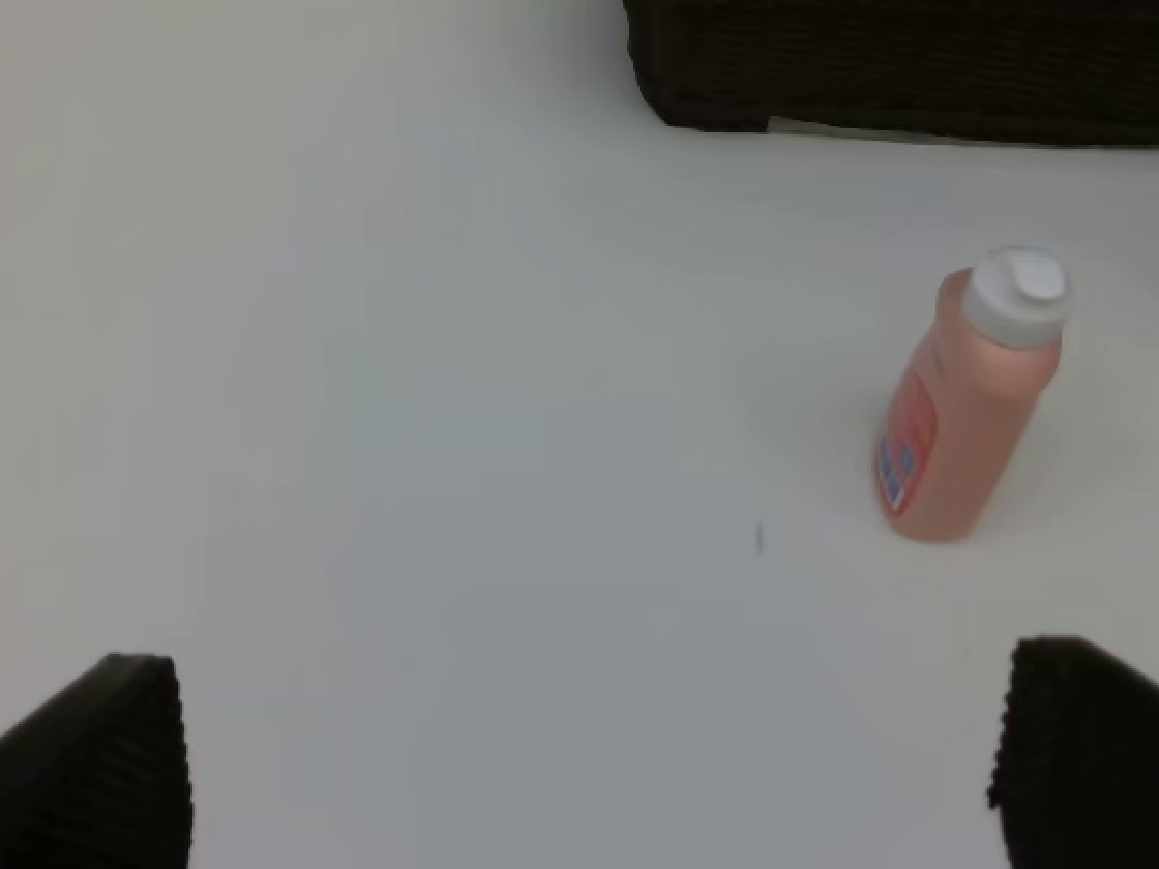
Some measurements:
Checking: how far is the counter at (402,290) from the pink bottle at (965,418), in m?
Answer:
about 0.217 m
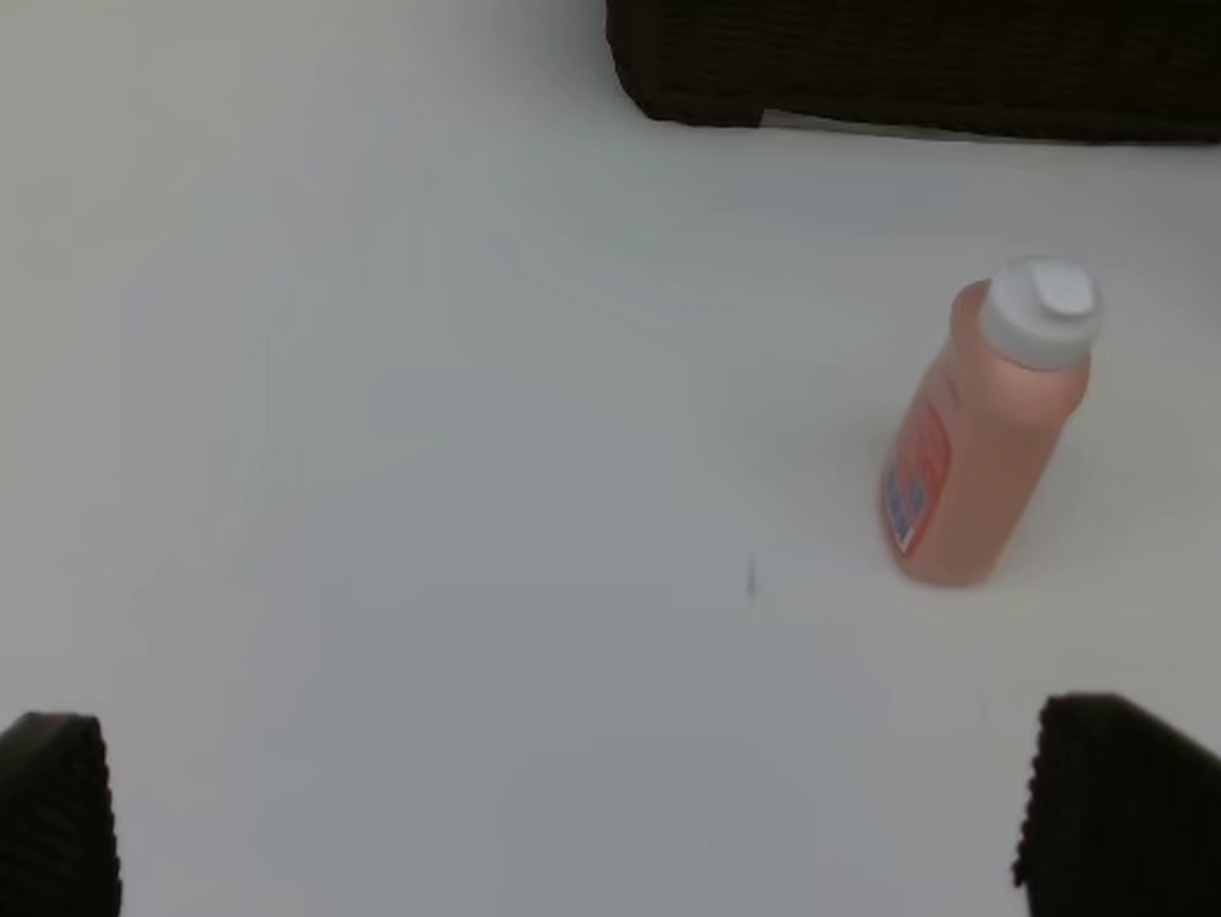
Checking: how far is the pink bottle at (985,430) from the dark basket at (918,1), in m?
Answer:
about 0.179 m
